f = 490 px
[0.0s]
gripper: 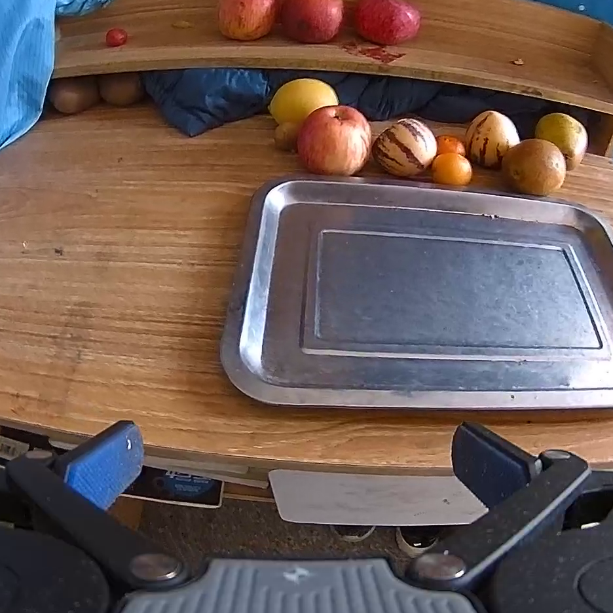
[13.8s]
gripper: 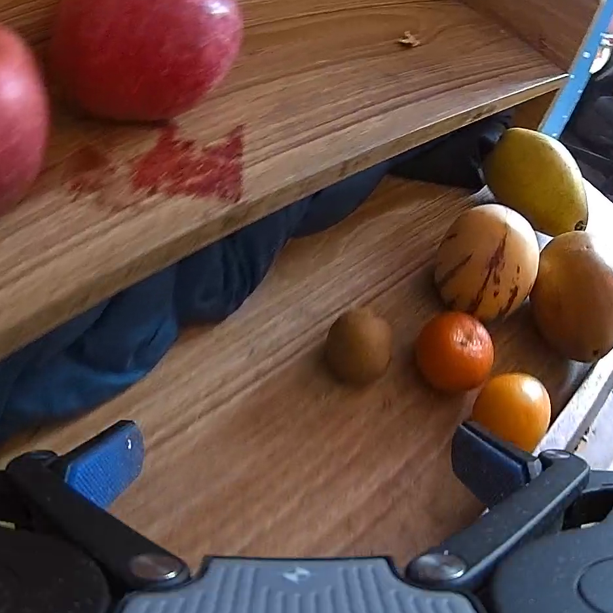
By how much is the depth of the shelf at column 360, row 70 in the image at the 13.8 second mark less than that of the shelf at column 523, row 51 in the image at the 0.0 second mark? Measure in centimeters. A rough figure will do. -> 26 cm
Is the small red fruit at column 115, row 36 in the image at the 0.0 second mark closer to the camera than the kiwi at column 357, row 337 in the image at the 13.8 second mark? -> no
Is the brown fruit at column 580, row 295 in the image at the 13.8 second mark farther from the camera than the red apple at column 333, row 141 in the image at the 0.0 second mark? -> no
